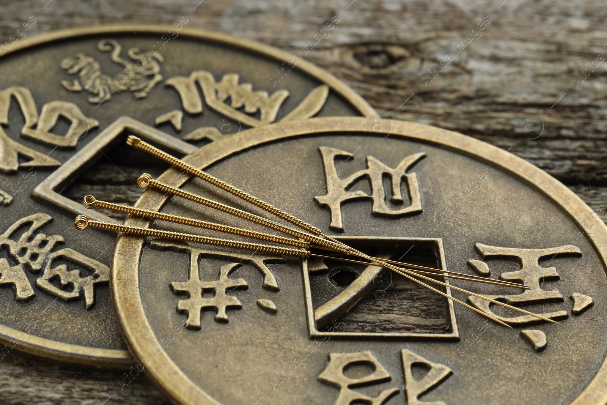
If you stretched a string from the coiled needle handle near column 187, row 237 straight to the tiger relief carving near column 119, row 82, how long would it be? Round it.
3 centimeters

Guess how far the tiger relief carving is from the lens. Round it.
12 centimeters

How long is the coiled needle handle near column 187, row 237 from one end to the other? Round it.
3 centimeters

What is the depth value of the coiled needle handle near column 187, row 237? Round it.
10 centimeters

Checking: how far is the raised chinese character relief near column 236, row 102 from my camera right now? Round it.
12 centimeters

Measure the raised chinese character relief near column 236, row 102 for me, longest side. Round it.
2 centimeters

